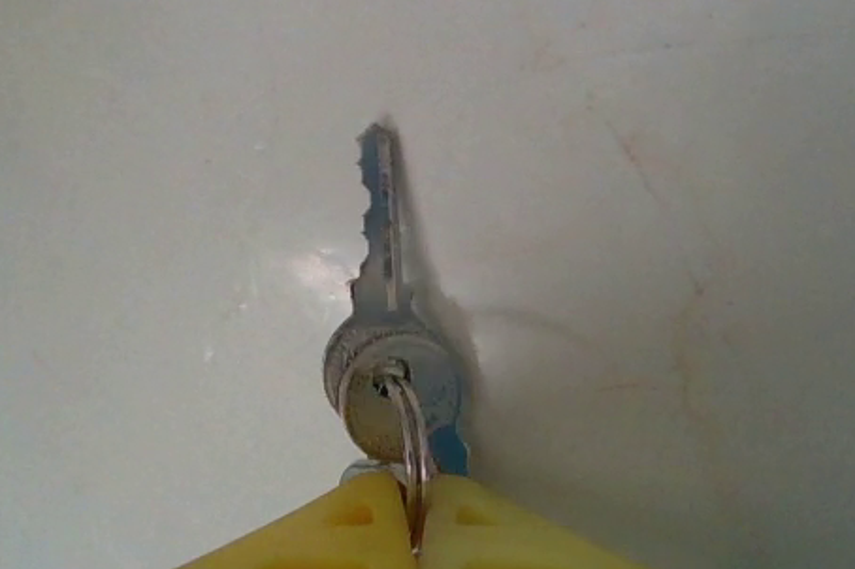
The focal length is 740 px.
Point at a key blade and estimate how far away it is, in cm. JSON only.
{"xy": [379, 291], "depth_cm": 10.1}
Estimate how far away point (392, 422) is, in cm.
9.9
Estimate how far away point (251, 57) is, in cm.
10.6
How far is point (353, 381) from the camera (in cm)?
9.9
